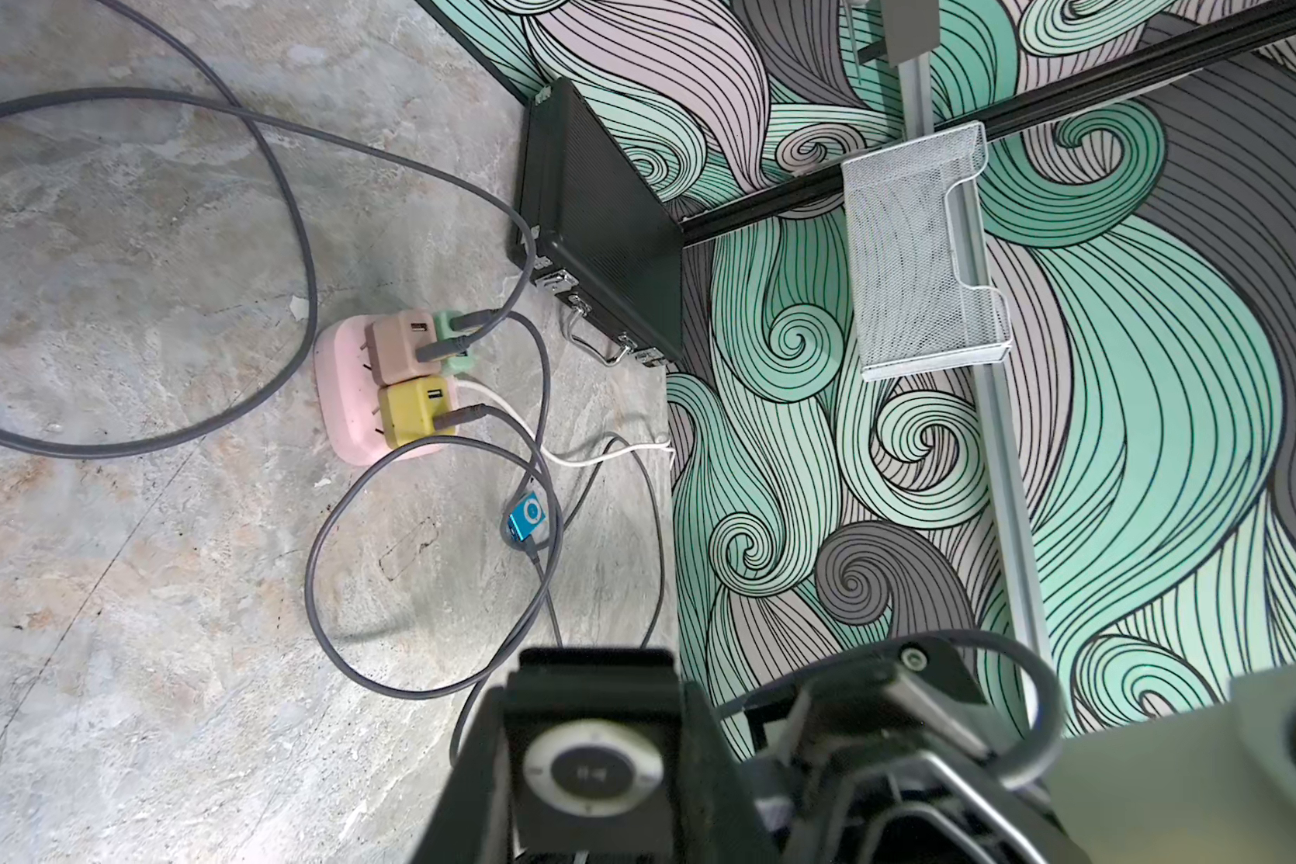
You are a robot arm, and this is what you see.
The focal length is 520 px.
Question: What's the yellow adapter seen at (414, 400)'s width (cm)? Answer in JSON.
Answer: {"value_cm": 3.6}

Question: how big is the yellow adapter seen at (414, 400) lengthwise
In cm, please. Answer in JSON.
Answer: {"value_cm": 5.0}

Question: Looking at this photo, what's the depth of the pink power strip seen at (348, 386) (cm)? Answer in JSON.
Answer: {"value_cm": 34.5}

Question: Camera-to-yellow adapter seen at (414, 400) range (cm)? Answer in JSON.
Answer: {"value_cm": 34.1}

